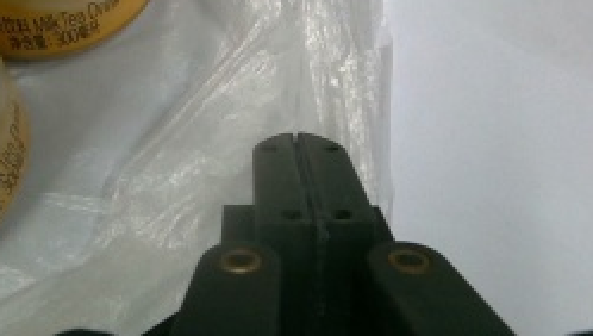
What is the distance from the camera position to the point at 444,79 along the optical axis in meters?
0.139

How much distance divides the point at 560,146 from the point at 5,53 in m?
0.137

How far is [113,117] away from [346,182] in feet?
0.197

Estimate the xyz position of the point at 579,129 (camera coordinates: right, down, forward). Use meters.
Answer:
(0.073, -0.010, 0.141)

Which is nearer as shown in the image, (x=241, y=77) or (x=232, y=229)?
(x=232, y=229)

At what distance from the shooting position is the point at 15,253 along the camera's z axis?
0.326 ft

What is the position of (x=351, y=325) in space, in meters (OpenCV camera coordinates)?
(0.008, 0.023, 0.078)

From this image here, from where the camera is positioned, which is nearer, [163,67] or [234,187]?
[234,187]

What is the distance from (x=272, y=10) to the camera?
122 millimetres

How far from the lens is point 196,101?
4.20 inches

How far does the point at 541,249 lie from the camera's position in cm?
12.4

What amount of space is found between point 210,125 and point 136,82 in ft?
0.096

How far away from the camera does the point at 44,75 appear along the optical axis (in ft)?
0.380

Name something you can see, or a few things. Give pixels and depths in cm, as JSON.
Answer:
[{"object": "bag", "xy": [301, 39], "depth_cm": 12.0}]

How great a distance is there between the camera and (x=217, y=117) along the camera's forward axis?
0.346 ft

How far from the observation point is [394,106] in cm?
12.7

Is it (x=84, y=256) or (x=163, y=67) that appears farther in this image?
(x=163, y=67)
